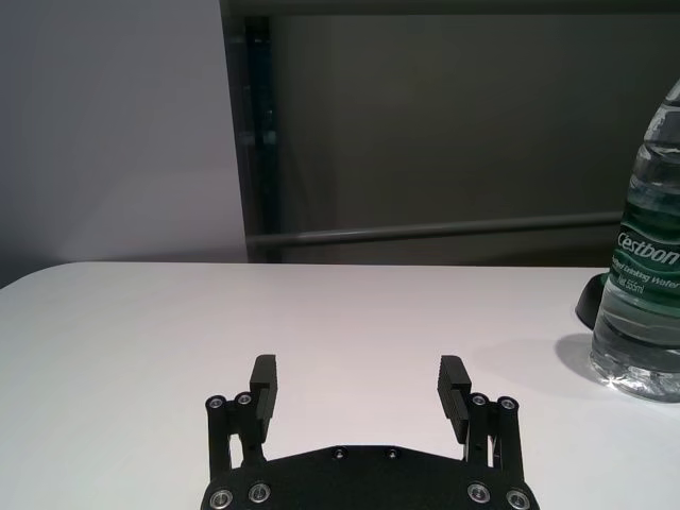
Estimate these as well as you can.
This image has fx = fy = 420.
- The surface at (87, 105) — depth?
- 0.442 meters.
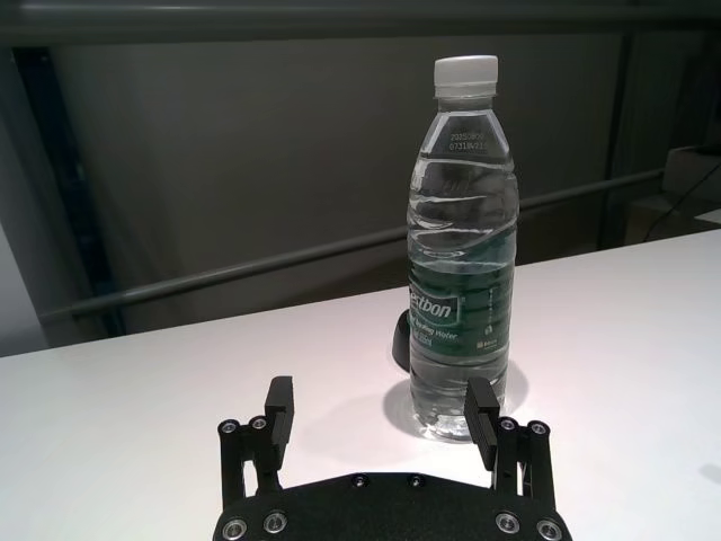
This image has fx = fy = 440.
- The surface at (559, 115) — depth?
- 1.125 meters.
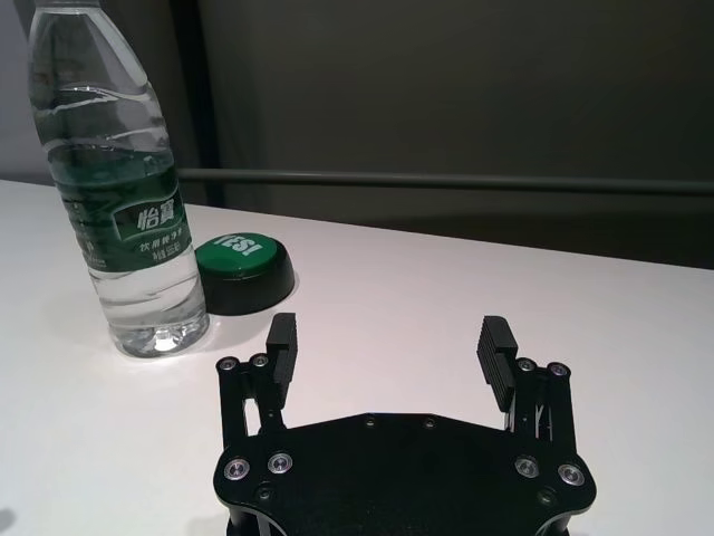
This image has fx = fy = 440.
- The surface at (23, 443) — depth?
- 0.238 meters.
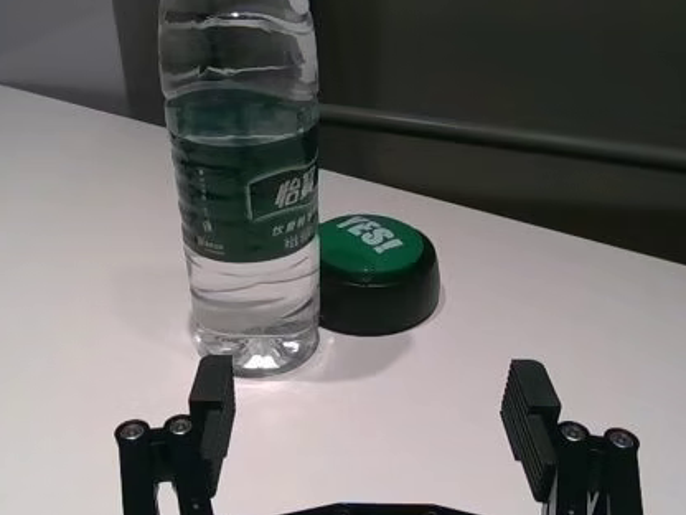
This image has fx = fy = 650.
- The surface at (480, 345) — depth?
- 0.350 meters.
